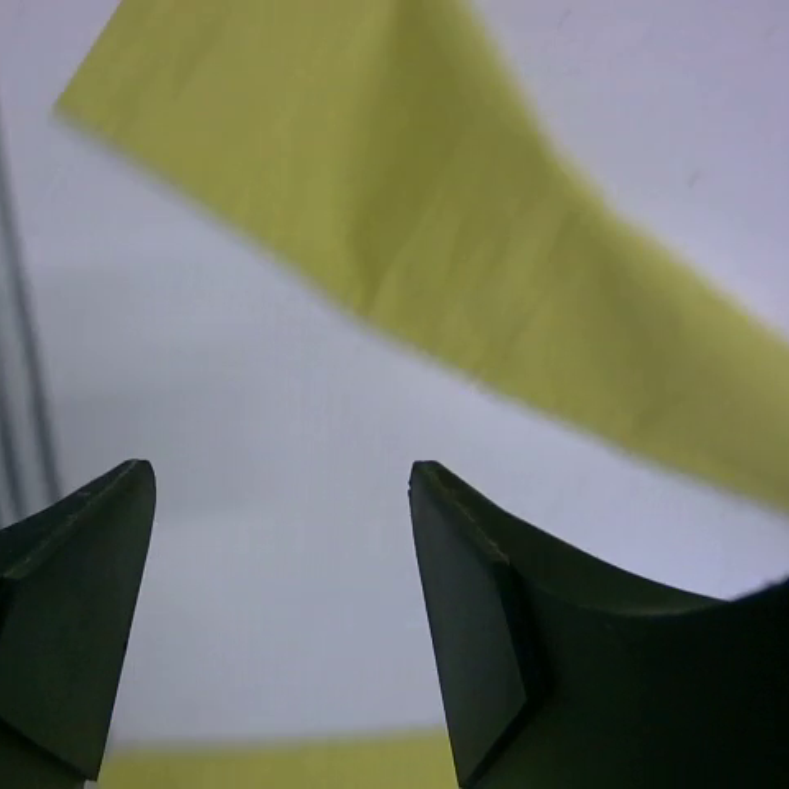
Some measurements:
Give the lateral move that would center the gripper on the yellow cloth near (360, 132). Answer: Estimate: 1.4 inches to the right.
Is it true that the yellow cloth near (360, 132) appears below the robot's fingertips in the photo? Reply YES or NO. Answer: NO.
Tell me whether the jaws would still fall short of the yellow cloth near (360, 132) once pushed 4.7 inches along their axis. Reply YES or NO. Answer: YES
